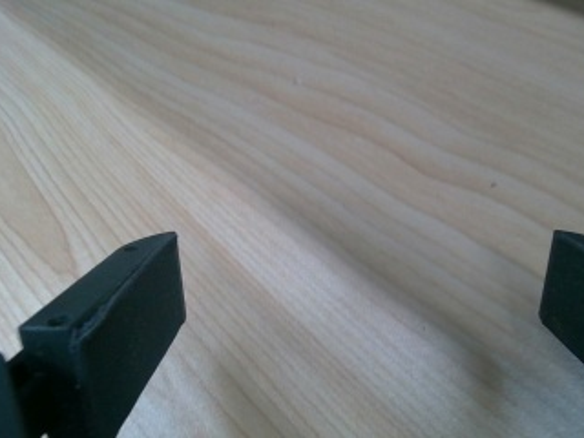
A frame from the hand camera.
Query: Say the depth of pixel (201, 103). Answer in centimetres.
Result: roughly 11.9 cm
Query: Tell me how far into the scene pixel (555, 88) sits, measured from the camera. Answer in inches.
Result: roughly 4.4 in
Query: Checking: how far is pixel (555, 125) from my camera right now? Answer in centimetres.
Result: roughly 10.4 cm
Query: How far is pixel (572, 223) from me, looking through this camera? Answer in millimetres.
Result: roughly 87 mm
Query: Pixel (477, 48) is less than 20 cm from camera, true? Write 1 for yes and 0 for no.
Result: 1
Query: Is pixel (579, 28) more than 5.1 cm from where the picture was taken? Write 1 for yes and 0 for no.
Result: 1
